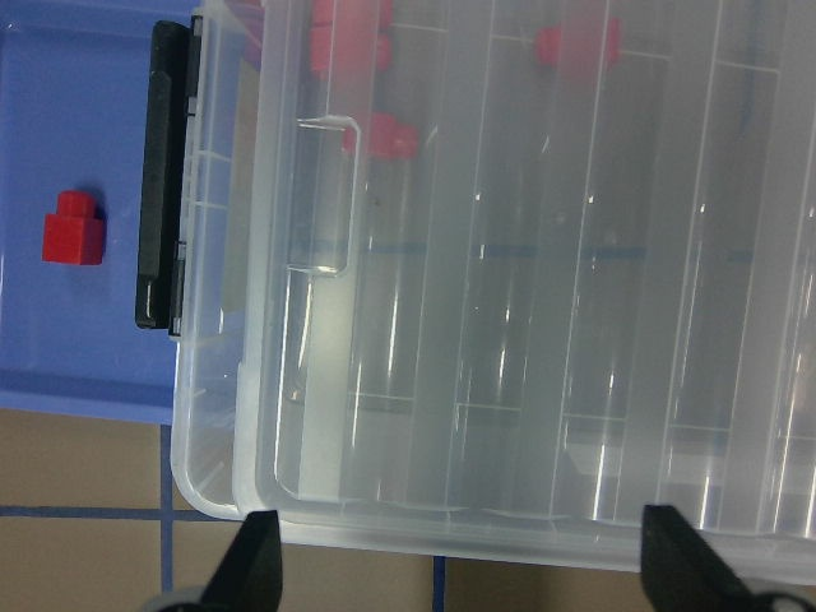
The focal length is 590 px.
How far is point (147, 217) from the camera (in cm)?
34.0
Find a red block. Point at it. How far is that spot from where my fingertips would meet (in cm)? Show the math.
Where the fingertips would meet: pixel (457, 520), depth ≈ 16.0 cm
Red block: pixel (74, 232), depth ≈ 45.6 cm
Forward = object depth − fingertip depth = 45.6 − 16.0 = 29.6 cm
Right of the fingertips ≈ -27.3 cm
Down from the fingertips ≈ -11.6 cm
Distance = √(forward² + right² + down²) = √(29.6² + (-27.3)² + (-11.6)²) = 41.9 cm
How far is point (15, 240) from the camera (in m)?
0.484
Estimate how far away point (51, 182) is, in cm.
48.0
